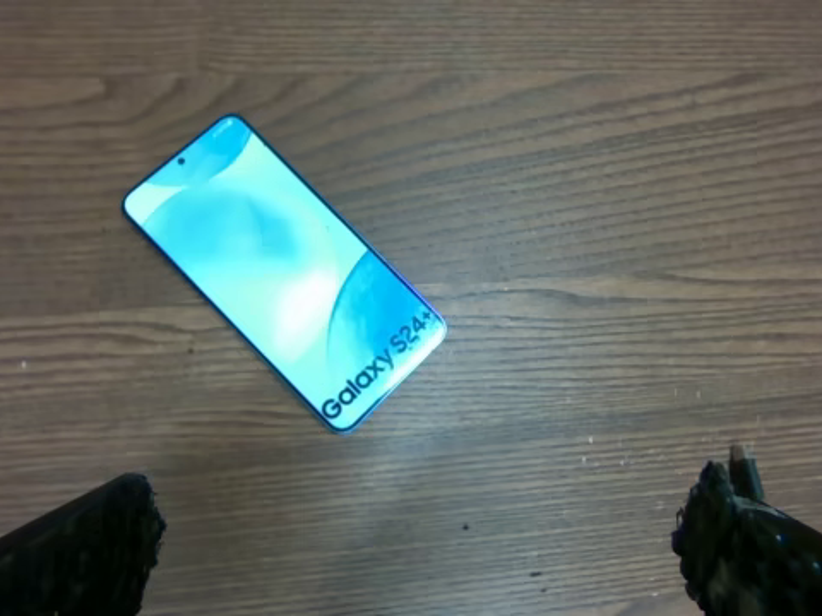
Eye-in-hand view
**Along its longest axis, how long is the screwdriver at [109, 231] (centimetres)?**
I can't answer that: there isn't a screwdriver in the photo.

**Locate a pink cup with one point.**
This photo doesn't show any pink cup.

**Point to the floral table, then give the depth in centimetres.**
I can't tell, because I don't see any floral table.

